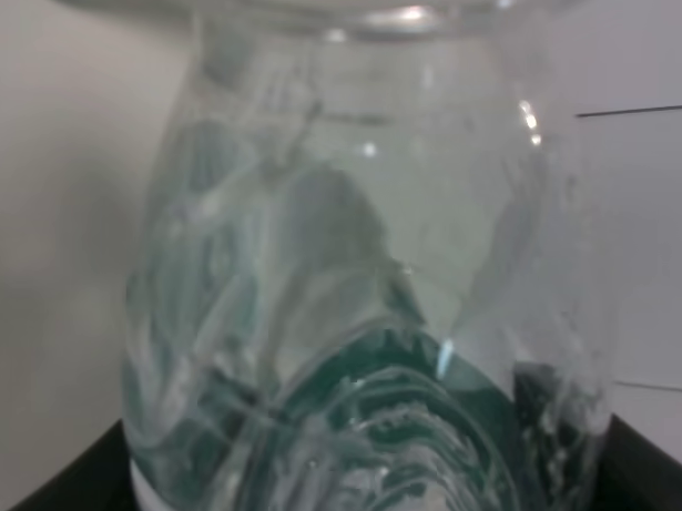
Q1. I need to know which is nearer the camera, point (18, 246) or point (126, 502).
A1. point (126, 502)

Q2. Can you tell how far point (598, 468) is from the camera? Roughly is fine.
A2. about 0.10 meters

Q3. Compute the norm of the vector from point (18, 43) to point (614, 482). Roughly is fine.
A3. about 0.25 meters

